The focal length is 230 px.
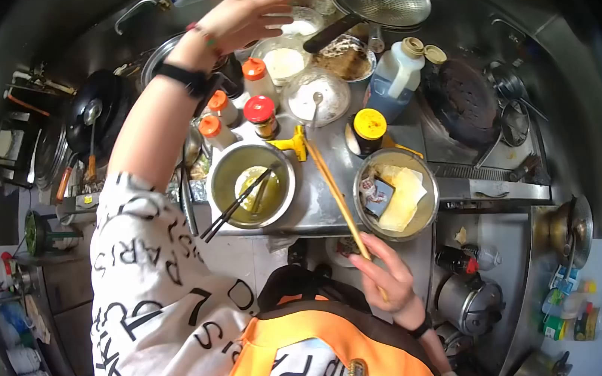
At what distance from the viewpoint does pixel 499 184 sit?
63.3 cm

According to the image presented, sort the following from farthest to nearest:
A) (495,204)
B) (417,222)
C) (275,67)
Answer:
1. (495,204)
2. (275,67)
3. (417,222)

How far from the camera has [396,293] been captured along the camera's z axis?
26.3cm

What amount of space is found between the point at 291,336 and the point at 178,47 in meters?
0.325

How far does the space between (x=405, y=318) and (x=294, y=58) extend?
701 millimetres

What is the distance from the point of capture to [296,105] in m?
0.576

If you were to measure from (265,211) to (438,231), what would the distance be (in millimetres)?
1227

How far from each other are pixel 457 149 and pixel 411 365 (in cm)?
78.3

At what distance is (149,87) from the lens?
0.666 ft

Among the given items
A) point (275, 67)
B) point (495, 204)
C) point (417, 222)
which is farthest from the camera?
point (495, 204)

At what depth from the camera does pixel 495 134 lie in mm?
639

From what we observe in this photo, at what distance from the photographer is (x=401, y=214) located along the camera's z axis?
0.553 m

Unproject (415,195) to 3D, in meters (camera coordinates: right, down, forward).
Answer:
(0.304, 0.015, 0.557)

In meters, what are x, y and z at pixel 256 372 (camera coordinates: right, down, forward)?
(-0.036, 0.147, 0.137)

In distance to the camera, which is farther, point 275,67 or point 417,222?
point 275,67

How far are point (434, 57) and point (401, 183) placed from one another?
33.5cm

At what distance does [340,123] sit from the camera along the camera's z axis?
59.7 cm

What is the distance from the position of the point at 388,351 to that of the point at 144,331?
0.237 m

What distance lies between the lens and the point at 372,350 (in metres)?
0.192

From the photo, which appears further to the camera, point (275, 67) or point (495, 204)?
point (495, 204)

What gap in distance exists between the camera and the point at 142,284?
137mm

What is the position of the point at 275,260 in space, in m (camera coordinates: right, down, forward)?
(-0.159, 0.454, 1.379)

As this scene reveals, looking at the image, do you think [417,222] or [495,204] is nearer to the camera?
[417,222]
